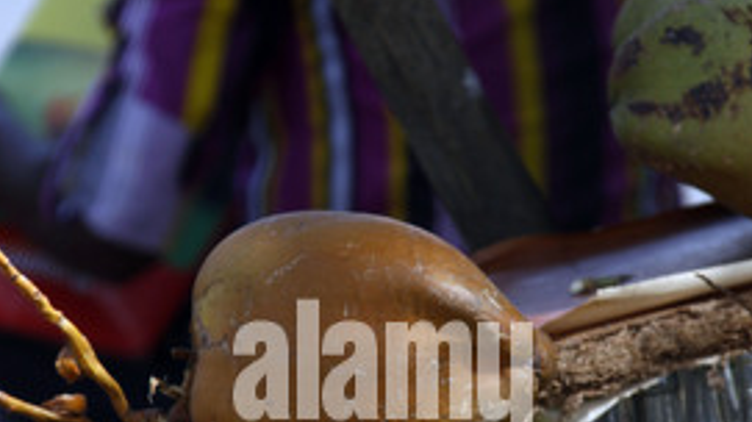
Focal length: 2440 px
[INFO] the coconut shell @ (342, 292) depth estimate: 1.50 metres
